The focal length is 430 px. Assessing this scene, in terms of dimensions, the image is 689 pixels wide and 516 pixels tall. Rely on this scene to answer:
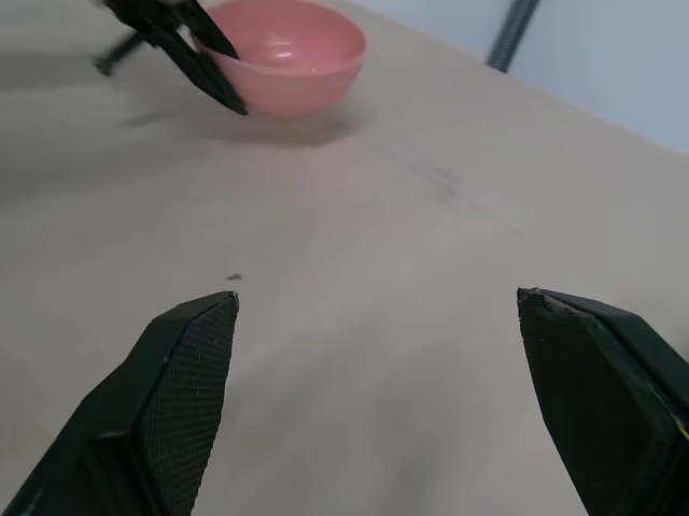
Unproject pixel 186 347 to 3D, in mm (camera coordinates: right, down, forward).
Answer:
(-26, 15, 72)

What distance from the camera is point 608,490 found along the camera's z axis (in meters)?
0.066

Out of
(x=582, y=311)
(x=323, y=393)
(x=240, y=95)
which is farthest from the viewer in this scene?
(x=240, y=95)

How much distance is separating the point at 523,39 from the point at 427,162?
54.4cm

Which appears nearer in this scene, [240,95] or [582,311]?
[582,311]

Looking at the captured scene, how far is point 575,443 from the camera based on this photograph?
0.074m

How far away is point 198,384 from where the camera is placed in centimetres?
7.6

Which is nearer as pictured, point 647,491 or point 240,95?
point 647,491

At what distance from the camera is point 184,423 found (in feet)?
0.230

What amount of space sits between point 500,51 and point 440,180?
1.833ft

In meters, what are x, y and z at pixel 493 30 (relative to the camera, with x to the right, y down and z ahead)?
(0.296, -0.435, 0.805)

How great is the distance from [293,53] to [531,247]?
29.3cm

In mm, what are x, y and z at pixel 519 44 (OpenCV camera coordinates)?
(334, -395, 778)

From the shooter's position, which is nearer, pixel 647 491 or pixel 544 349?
pixel 647 491

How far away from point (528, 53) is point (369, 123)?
20.59 inches

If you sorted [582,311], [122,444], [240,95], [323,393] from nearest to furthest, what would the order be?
[122,444], [582,311], [323,393], [240,95]

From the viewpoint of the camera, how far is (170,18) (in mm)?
309

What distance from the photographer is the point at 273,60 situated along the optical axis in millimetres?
417

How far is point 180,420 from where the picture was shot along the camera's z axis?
0.068m

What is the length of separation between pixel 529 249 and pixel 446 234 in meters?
0.070

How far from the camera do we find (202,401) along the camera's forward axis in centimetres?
7.8

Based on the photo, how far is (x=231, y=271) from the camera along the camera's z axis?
0.258m

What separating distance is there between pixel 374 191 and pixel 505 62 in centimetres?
60.9
